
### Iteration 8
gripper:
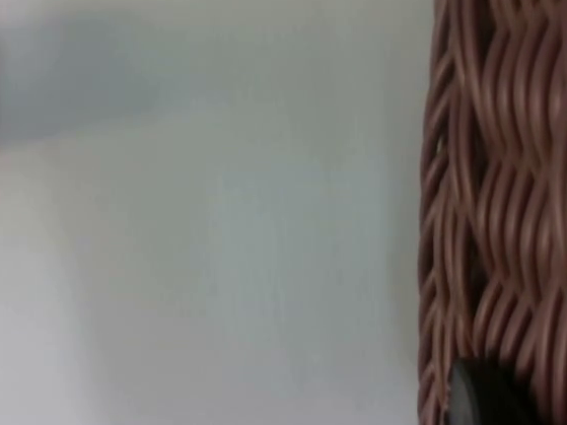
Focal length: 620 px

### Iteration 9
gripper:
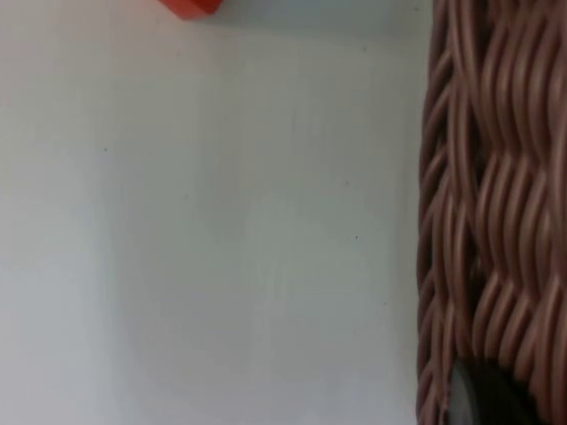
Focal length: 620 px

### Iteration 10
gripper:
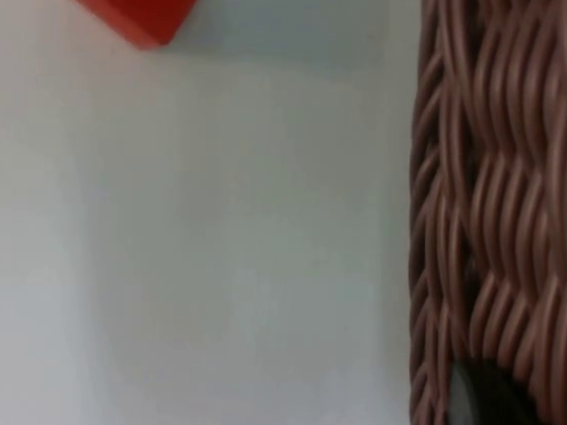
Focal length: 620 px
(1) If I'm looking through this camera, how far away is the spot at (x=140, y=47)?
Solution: about 0.201 m
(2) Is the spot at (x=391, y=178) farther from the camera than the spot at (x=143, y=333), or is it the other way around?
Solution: the spot at (x=391, y=178)
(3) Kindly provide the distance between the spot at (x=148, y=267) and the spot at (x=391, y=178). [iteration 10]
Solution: about 0.103 m
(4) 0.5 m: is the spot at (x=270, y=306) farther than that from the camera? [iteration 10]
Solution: nope
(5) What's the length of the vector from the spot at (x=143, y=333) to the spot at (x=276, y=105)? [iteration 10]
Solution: about 0.095 m
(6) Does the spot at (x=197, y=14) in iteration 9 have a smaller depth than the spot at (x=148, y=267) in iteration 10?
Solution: yep
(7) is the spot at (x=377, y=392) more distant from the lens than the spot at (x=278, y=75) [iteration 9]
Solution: yep
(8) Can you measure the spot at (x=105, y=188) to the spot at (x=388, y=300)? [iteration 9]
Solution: about 0.121 m
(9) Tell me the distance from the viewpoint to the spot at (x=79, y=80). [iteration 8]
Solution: about 0.215 m
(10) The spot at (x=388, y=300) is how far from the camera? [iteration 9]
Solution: about 0.252 m
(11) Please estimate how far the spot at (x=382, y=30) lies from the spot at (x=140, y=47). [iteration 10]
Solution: about 0.094 m
